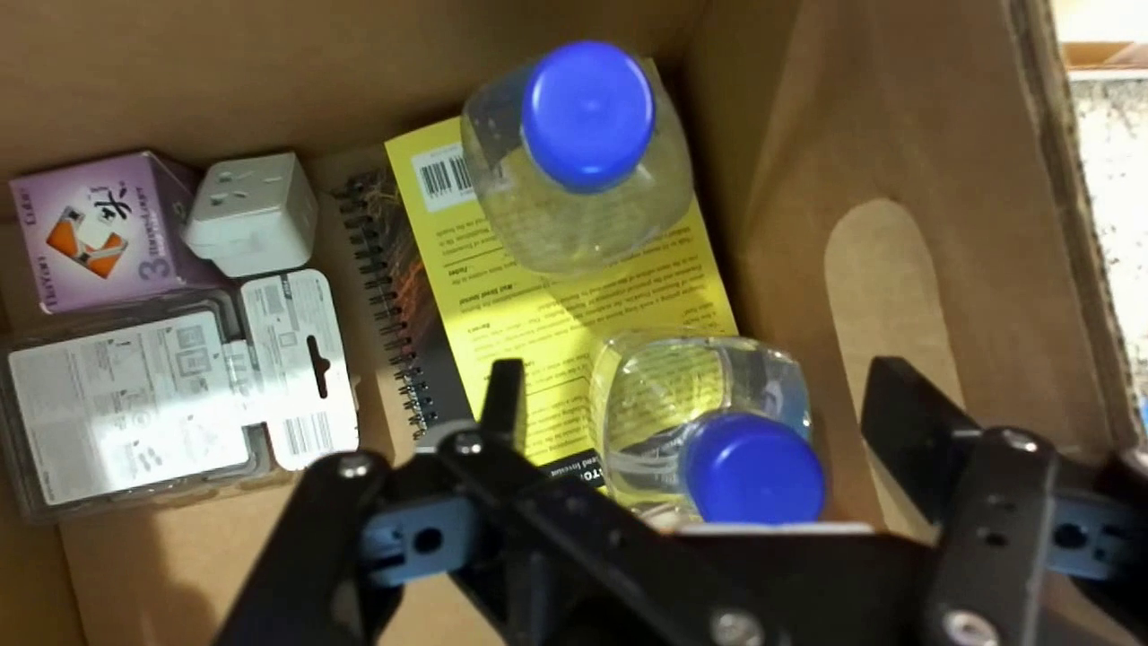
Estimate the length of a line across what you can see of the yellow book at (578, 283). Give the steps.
Actual size ≈ 13.7 cm
Edges: (445, 328), (708, 241)
Size in the image = √((708 - 445)² + (328 - 241)²) = 277 px
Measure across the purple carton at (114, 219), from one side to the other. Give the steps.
Actual size ≈ 6.1 cm
Edges: (102, 160), (132, 300)
Size in the image = √((132 - 102)² + (300 - 160)²) = 143 px
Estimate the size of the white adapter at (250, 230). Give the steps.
Actual size ≈ 5.6 cm
Edges: (241, 158), (256, 274)
Size in the image = √((256 - 241)² + (274 - 158)²) = 117 px
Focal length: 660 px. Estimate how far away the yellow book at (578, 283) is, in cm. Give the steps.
Distance = focal length · actual size / size in the image = 660 · 13.7 / 277 = 32.6 cm
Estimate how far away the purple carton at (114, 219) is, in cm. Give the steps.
Distance = focal length · actual size / size in the image = 660 · 6.1 / 143 = 28.2 cm
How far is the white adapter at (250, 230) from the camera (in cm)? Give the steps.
Distance = focal length · actual size / size in the image = 660 · 5.6 / 117 = 31.6 cm
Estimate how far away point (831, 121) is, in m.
0.189
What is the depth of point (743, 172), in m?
0.274
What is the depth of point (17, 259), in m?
0.334
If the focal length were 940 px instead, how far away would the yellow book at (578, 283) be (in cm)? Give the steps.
Distance = focal length · actual size / size in the image = 940 · 13.7 / 277 = 46.5 cm
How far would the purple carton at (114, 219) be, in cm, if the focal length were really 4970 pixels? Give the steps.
Distance = focal length · actual size / size in the image = 4970 · 6.1 / 143 = 212.0 cm
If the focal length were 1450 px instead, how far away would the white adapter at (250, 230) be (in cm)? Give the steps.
Distance = focal length · actual size / size in the image = 1450 · 5.6 / 117 = 69.4 cm
